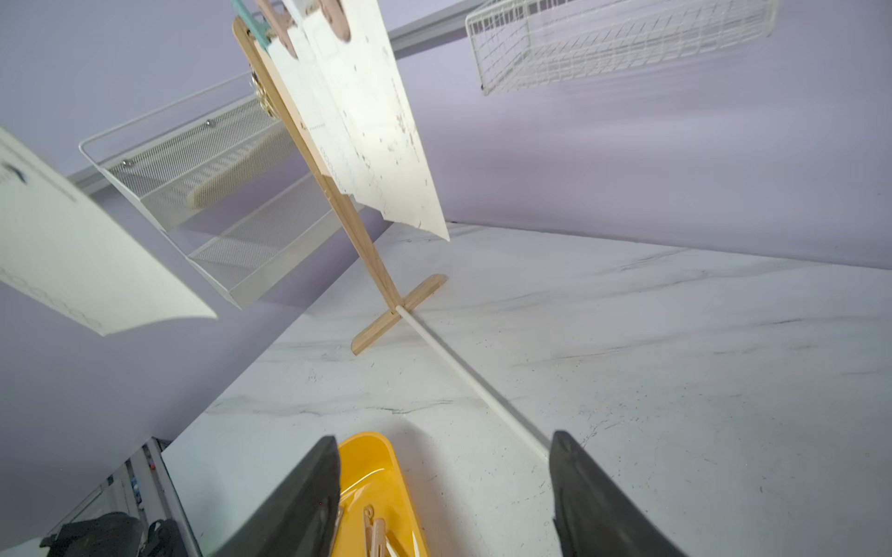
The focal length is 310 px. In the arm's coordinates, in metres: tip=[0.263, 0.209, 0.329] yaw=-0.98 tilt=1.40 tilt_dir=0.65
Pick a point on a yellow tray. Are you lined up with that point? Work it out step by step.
Yellow tray: pixel (373, 484)
Where the gripper would land if lowered vertically: below the image
Gap right in the image ≈ -0.196 m
Gap up in the image ≈ 0.123 m
Image right, in the arm's axes = (cos(yaw), sin(yaw)) = (cos(-0.98), sin(-0.98)) = (0.557, -0.830)
Image up, in the arm's axes = (-sin(yaw), cos(yaw)) = (0.830, 0.557)
Move = gap right * image right + gap up * image up = -0.196 * (0.557, -0.830) + 0.123 * (0.830, 0.557) = (-0.007, 0.231) m
New position = tip + move = (0.263, 0.209) + (-0.007, 0.231) = (0.256, 0.440) m
Length of the move = sqrt((-0.007)^2 + 0.231^2) = 0.231 m
Lined up (within 0.02 m)? 0.231 >= 0.02, so no
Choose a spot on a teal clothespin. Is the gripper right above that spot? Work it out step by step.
Teal clothespin: pixel (258, 28)
Where the gripper would land if lowered vertically: below the image
Gap right in the image ≈ -0.134 m
Gap up in the image ≈ 0.308 m
Image right, in the arm's axes = (cos(yaw), sin(yaw)) = (cos(-0.98), sin(-0.98)) = (0.557, -0.830)
Image up, in the arm's axes = (-sin(yaw), cos(yaw)) = (0.830, 0.557)
Move = gap right * image right + gap up * image up = -0.134 * (0.557, -0.830) + 0.308 * (0.830, 0.557) = (0.181, 0.283) m
New position = tip + move = (0.263, 0.209) + (0.181, 0.283) = (0.444, 0.492) m
Length of the move = sqrt(0.181^2 + 0.283^2) = 0.336 m
Lined up (within 0.02 m)? 0.336 >= 0.02, so no
